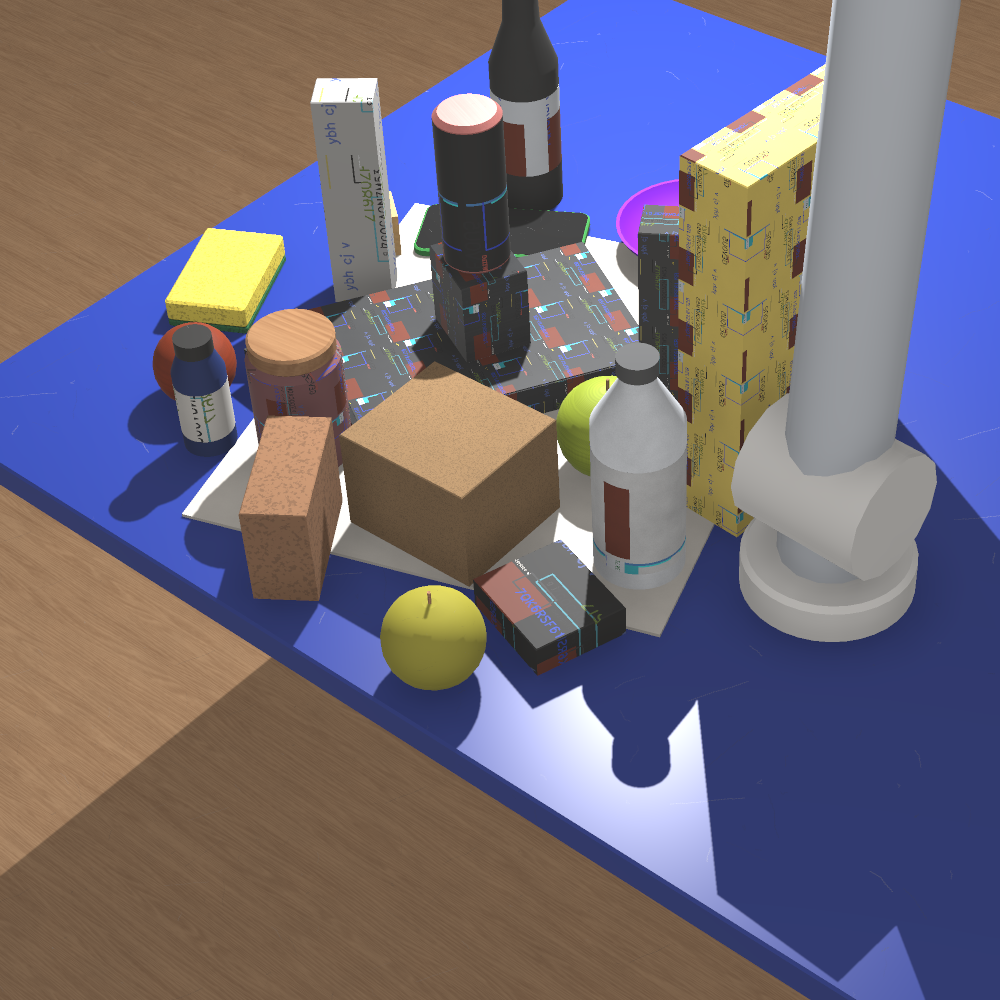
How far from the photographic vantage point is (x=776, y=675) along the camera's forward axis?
1471mm

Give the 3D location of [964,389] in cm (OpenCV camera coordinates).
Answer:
(36.7, -8.7, 168.8)

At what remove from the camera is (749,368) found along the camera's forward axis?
1471mm

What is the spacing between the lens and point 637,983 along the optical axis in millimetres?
2187

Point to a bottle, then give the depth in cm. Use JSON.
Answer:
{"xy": [202, 393], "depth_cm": 162.8}

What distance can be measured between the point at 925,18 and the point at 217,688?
1515 mm

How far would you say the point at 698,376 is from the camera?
59.22 inches

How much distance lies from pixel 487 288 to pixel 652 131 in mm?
408

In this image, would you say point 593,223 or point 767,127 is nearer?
point 767,127

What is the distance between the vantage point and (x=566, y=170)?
1.947 meters

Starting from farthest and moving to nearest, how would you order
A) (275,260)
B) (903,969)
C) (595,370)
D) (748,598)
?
(275,260) → (595,370) → (748,598) → (903,969)

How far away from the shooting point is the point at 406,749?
2.438 m

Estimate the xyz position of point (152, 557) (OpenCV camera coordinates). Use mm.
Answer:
(-259, 43, 1592)

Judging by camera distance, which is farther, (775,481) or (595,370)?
(595,370)

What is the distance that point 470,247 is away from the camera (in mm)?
1638

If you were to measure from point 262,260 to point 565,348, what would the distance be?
0.294 meters

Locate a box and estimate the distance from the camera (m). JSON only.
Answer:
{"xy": [354, 185], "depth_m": 1.730}

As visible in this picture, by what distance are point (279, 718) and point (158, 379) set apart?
864 mm

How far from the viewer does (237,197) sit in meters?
3.293
